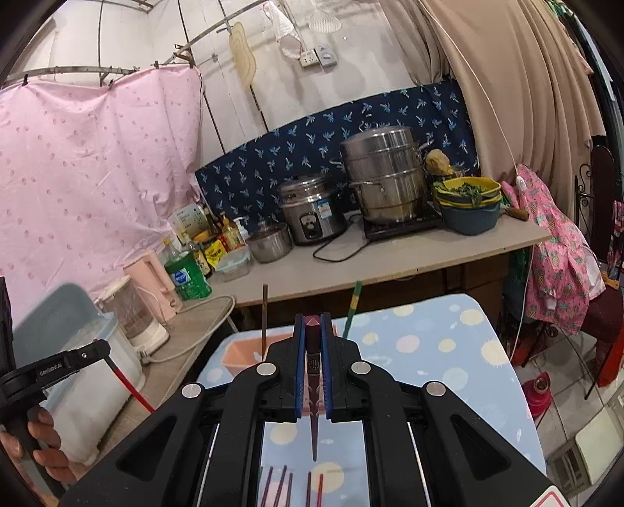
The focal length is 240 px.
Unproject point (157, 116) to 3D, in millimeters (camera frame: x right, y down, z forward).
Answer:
(-764, -713, 835)

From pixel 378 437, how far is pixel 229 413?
3.8 cm

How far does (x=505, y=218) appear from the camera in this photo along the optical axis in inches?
26.11

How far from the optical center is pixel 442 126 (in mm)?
842

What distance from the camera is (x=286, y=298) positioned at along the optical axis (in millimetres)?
714

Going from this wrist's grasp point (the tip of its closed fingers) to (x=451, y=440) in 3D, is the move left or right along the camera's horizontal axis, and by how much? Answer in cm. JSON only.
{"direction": "right", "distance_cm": 3.2}

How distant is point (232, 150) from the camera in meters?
1.11

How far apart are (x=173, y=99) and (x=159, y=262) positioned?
92.0cm

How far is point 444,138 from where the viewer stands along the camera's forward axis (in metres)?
0.86

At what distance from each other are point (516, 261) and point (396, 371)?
692 mm

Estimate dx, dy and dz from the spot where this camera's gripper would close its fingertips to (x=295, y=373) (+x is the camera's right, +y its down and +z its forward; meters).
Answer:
(-0.007, 0.000, -0.055)

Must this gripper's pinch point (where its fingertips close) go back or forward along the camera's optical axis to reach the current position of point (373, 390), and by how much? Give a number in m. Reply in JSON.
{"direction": "back", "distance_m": 0.068}

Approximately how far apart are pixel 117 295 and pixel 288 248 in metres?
0.68

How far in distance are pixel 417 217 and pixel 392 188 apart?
15.1 centimetres

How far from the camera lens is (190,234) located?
44.19 inches

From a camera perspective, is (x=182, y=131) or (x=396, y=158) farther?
(x=182, y=131)

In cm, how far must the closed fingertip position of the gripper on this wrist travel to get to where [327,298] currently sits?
64.9

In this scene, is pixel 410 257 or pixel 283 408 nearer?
pixel 283 408

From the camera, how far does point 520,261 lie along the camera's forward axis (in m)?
0.64

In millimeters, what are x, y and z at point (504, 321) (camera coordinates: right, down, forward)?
(917, 283, 869)

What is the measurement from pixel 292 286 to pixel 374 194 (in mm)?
401

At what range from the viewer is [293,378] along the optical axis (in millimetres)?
72

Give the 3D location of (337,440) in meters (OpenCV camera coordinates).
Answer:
(0.037, 0.280, 0.303)

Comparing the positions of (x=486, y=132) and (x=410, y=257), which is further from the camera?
(x=486, y=132)

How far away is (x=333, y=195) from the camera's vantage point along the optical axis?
36.80 inches

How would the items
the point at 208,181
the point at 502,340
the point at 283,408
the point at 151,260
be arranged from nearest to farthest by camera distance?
the point at 283,408
the point at 151,260
the point at 502,340
the point at 208,181

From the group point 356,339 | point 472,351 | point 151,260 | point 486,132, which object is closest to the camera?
point 472,351
